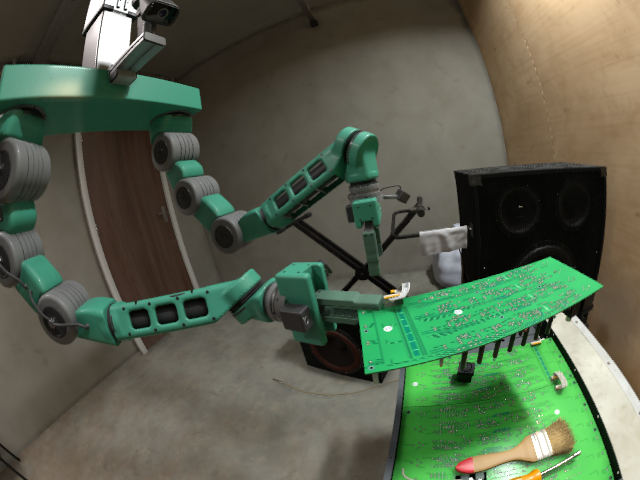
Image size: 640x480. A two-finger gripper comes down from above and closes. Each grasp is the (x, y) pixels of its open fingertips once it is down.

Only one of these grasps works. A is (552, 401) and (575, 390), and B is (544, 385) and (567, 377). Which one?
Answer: B

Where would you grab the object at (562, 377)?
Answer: [[551, 373], [565, 393]]

